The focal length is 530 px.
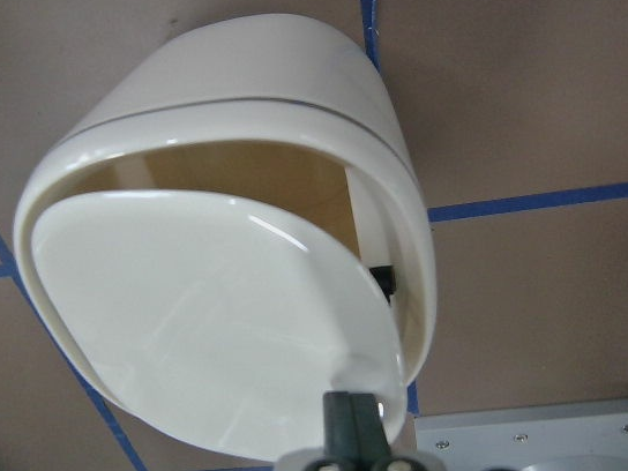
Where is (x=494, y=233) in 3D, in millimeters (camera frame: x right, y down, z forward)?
(106, -1, 314)

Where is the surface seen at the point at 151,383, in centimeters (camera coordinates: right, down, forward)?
(-5.6, 5.2, 18.6)

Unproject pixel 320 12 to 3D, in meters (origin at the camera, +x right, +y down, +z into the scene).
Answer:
(0.003, -0.102, 0.243)

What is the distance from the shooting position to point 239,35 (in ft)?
0.69

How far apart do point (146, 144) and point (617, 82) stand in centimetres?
23.2

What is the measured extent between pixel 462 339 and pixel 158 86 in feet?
0.92

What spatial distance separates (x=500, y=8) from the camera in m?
0.24

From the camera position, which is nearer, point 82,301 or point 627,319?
point 82,301

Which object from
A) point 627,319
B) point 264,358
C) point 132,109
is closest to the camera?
point 132,109

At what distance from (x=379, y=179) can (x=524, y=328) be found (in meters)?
0.26

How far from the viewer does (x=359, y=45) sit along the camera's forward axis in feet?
0.82

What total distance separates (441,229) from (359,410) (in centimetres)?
18.6

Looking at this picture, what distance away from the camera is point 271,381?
0.568ft

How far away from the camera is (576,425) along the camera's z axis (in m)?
0.40

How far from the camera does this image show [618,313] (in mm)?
349

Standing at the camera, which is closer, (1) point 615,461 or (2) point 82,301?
(2) point 82,301

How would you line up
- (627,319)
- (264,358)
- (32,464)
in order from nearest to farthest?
(264,358) < (627,319) < (32,464)

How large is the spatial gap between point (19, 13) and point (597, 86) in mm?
279

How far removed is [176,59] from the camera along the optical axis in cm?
19.4

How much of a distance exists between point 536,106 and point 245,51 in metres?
0.16

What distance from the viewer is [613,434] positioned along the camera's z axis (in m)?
0.41

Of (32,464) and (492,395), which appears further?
(32,464)

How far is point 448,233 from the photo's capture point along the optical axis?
31.5 cm
